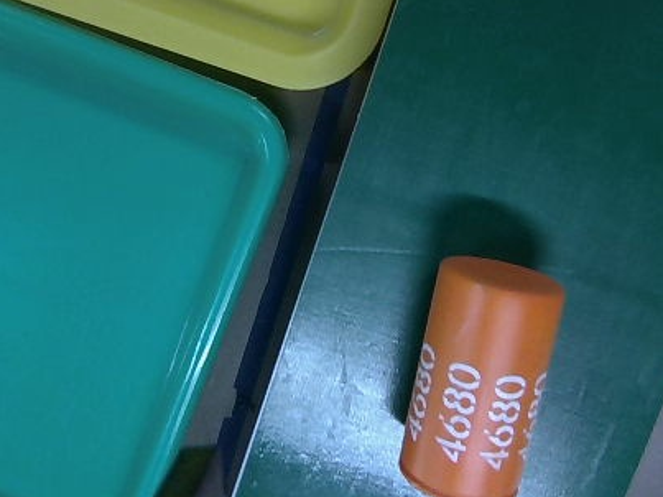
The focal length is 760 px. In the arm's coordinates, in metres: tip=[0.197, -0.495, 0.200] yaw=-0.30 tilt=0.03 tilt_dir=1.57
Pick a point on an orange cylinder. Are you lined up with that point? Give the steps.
Orange cylinder: pixel (494, 308)
Where the gripper would land: (432, 326)
Gap right in the image: about 0.020 m
Gap up in the image: about 0.008 m
Image right, in the arm's axes = (cos(yaw), sin(yaw)) = (cos(-0.30), sin(-0.30)) = (0.955, -0.296)
Image up, in the arm's axes = (-sin(yaw), cos(yaw)) = (0.296, 0.955)
Move = gap right * image right + gap up * image up = 0.020 * (0.955, -0.296) + 0.008 * (0.296, 0.955) = (0.021, 0.002) m
Goal = tip + move = (0.197, -0.495) + (0.021, 0.002) = (0.218, -0.493) m
Length of the move = sqrt(0.021^2 + 0.002^2) = 0.021 m
Lined up (within 0.02 m)? 0.021 >= 0.02, so no
